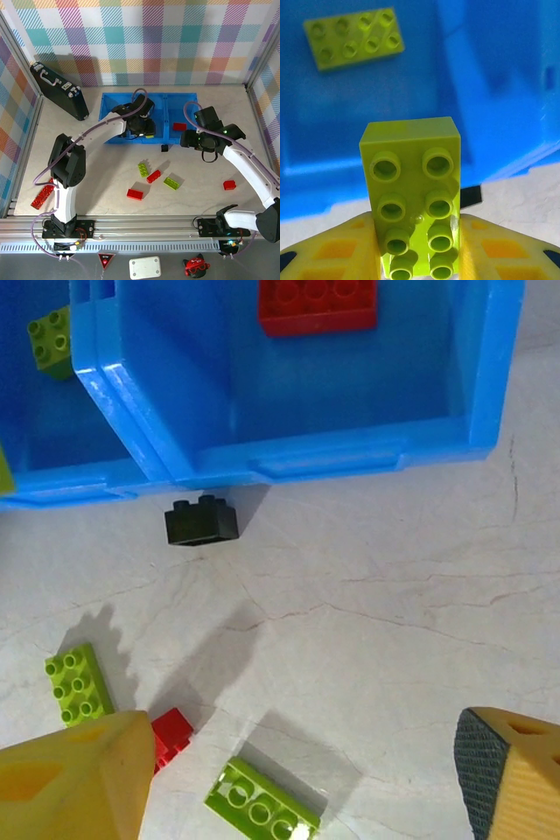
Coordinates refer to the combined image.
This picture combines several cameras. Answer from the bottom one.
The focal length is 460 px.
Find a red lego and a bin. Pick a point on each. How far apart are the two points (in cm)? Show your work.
Red lego: pixel (318, 304), depth ≈ 24.6 cm
Bin: pixel (315, 455), depth ≈ 21.5 cm
Offset in the image plane ≈ 8.9 cm
Depth offset = 24.6 - 21.5 = 3.1 cm
Total distance = sqrt(offset in the image plane^2 + depth offset^2) = sqrt(8.9^2 + 3.1^2) = 9.4 cm
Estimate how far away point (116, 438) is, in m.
0.297
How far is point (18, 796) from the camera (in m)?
0.071
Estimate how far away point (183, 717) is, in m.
0.289
